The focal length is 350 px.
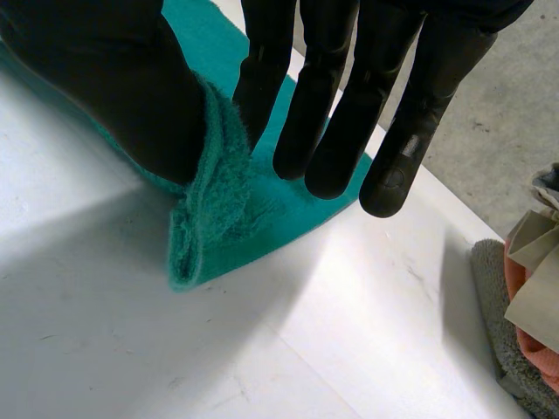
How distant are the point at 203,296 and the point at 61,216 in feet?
0.22

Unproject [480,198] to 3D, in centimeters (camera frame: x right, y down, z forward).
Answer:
(36.0, -1.4, 60.2)

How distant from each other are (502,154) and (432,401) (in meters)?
0.51

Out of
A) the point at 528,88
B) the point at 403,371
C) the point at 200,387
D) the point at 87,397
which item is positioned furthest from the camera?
the point at 528,88

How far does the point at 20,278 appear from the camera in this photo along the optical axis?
0.11 metres

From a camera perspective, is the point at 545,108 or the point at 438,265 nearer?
the point at 438,265

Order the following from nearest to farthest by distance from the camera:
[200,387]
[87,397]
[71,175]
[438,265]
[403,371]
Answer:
1. [87,397]
2. [200,387]
3. [71,175]
4. [403,371]
5. [438,265]

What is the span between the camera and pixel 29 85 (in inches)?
6.87

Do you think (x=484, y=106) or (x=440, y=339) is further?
(x=484, y=106)

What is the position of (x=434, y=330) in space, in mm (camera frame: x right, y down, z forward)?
(114, 89, 247)

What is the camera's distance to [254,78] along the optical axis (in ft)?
0.46

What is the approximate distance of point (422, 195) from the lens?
1.546 feet

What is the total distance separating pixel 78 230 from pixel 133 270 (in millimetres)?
27

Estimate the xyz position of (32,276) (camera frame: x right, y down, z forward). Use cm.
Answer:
(-8.3, 2.4, 11.6)

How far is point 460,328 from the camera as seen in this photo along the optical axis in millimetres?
272

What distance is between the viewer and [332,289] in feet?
0.69

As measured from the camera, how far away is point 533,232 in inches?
9.55

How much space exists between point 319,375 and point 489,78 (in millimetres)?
568

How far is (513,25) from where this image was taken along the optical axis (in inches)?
19.90

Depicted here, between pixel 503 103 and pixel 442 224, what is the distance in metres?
0.26

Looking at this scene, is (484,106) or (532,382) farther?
(484,106)

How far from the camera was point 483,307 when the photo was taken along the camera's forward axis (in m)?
0.31

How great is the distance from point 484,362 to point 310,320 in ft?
0.55
